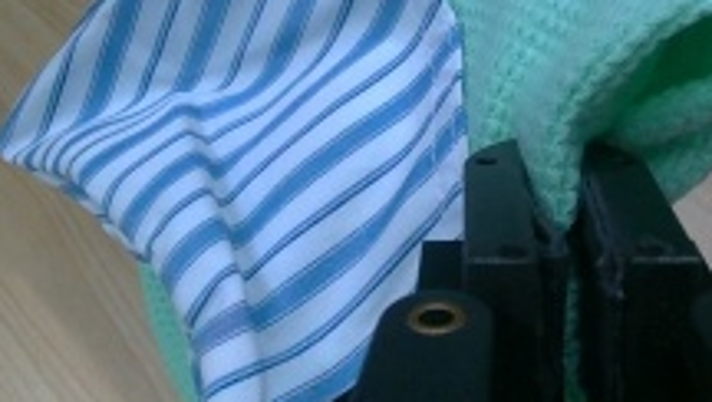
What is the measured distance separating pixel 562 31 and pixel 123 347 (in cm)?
15.1

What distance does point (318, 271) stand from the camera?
0.380 ft

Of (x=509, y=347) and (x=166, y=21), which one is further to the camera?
(x=166, y=21)

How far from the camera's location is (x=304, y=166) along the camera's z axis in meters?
0.131

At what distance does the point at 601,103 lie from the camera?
8.7 centimetres

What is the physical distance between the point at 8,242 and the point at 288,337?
0.483 ft

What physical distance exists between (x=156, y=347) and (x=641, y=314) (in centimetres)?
15.3

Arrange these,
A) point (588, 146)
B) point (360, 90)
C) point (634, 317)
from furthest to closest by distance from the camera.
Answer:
point (360, 90)
point (588, 146)
point (634, 317)

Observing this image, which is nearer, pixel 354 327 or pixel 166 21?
pixel 354 327

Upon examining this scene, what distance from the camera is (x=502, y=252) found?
0.074 metres

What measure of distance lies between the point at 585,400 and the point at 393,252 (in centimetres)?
3.9

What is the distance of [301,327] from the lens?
110 millimetres

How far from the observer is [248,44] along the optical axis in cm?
14.5

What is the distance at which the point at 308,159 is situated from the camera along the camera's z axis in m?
0.132

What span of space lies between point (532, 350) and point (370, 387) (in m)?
0.022

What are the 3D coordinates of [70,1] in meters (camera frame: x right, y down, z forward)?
(-0.100, -0.072, 0.273)

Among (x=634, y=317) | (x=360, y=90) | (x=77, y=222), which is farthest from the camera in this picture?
(x=77, y=222)

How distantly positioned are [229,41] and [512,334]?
0.095m

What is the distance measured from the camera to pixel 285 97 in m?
0.144

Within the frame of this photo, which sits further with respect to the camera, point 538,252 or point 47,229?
point 47,229

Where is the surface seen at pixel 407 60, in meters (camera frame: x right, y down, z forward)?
(0.010, -0.026, 0.132)

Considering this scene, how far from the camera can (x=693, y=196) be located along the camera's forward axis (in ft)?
0.586

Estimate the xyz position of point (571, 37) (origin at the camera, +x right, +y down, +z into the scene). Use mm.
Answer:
(28, -21, 89)
